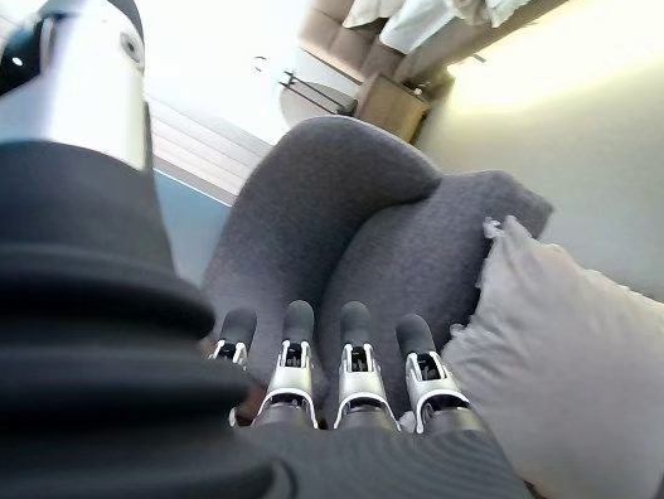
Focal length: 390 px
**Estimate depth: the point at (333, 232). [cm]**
about 122.4 cm

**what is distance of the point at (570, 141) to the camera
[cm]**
about 119.1 cm

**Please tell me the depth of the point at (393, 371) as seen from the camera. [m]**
about 0.725 m

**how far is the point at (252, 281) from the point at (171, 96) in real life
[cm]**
about 136.5 cm

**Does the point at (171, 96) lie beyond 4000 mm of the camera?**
no

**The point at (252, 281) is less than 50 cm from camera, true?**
no

